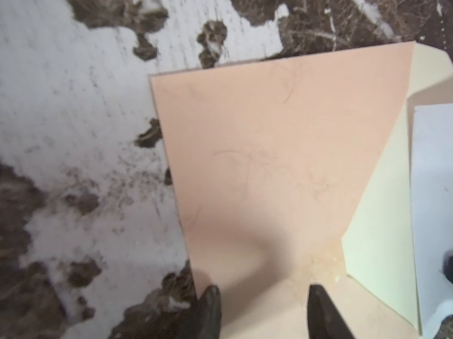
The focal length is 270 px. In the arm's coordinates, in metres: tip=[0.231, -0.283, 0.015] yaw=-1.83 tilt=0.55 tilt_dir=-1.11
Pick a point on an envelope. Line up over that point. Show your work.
Envelope: at (287, 135)
Where the gripper would land: (249, 286)
Error right in the picture ≈ 0.015 m
Error up in the picture ≈ 0.053 m
Picture right, in the arm's axes = (cos(yaw), sin(yaw)) = (cos(-1.83), sin(-1.83)) = (-0.256, -0.967)
Picture up, in the arm's axes = (-sin(yaw), cos(yaw)) = (0.967, -0.256)
Move = error right × picture right + error up × picture up = 0.015 × (-0.256, -0.967) + 0.053 × (0.967, -0.256) = (0.047, -0.028) m
Target = tip + move = (0.231, -0.283) + (0.047, -0.028) = (0.278, -0.311) m
Length of the move = √(0.047² + (-0.028)²) = 0.055 m
Lined up to begin with (within 0.02 m)? 0.055 ≥ 0.02, so no
